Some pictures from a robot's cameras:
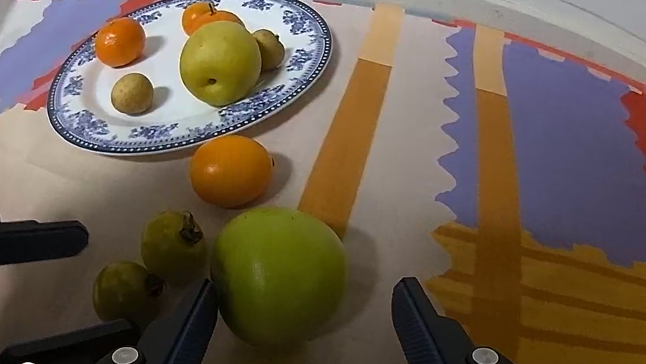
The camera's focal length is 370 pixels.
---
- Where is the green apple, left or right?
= left
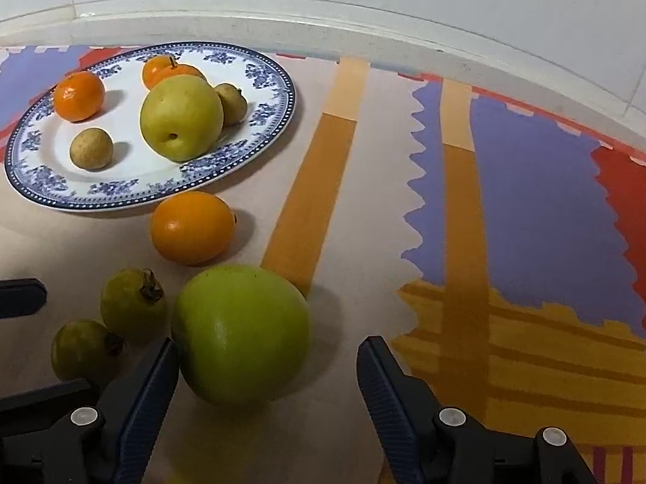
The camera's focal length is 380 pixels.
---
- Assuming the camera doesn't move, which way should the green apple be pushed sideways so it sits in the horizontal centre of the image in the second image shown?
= right
